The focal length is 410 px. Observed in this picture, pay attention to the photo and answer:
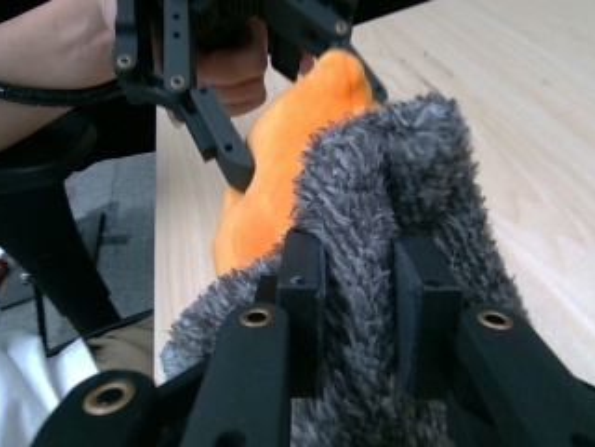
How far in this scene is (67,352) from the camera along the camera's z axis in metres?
0.36

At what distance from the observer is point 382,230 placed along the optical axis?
0.09 m

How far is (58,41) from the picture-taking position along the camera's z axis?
27.2 cm

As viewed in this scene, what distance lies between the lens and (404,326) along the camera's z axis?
3.01 inches

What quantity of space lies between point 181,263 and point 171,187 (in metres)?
0.09

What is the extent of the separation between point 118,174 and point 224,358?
1.77 metres

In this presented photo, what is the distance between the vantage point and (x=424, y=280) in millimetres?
70

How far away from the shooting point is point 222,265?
154 millimetres

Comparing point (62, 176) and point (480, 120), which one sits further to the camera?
point (62, 176)

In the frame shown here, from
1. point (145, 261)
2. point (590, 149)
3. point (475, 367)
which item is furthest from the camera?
point (145, 261)

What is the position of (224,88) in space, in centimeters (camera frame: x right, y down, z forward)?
(-4.0, -7.4, 22.3)

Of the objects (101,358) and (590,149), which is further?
(101,358)

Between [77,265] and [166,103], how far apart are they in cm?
37.7

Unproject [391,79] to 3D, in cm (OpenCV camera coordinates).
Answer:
(9.2, -14.1, 39.0)

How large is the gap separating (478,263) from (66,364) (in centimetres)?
36.2

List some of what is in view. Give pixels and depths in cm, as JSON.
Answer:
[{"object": "grey plush", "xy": [383, 187], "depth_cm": 8.3}]

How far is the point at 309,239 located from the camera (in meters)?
0.09

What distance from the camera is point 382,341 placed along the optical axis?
3.14 inches
